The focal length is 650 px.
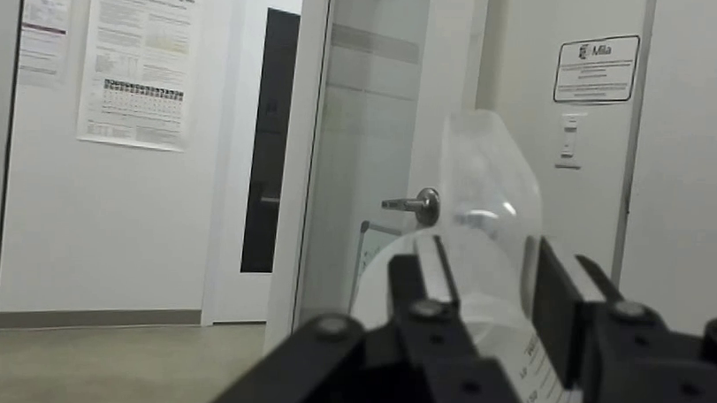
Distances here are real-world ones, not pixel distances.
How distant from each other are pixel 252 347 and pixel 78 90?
1.60 m

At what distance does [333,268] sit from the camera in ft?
6.56

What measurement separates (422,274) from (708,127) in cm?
94.6

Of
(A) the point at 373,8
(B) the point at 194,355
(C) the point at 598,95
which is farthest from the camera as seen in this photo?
(B) the point at 194,355

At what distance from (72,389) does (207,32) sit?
2.00 metres

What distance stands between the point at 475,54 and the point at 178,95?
2508 mm

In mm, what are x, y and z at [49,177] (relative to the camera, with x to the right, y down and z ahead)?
(-1565, -123, 3306)

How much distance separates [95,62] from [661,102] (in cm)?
303.3

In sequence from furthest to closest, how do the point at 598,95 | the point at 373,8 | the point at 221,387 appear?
1. the point at 221,387
2. the point at 373,8
3. the point at 598,95

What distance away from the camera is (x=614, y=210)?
3.499 ft

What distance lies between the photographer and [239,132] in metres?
3.76

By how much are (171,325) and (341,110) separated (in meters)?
2.04

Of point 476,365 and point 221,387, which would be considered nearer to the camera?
point 476,365

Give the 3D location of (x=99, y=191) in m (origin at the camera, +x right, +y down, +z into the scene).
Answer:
(-1.361, -0.053, 3.428)

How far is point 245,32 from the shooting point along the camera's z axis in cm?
373.5

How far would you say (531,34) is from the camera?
50.63 inches

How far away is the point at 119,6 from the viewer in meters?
3.40

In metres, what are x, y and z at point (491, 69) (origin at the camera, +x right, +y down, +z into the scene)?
(0.282, -0.282, 1.382)

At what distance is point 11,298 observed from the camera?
3.27 meters

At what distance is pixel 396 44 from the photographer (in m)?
1.87

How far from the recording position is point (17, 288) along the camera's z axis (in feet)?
10.77

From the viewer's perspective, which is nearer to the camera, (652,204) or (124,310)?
(652,204)

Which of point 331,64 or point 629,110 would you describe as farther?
point 331,64
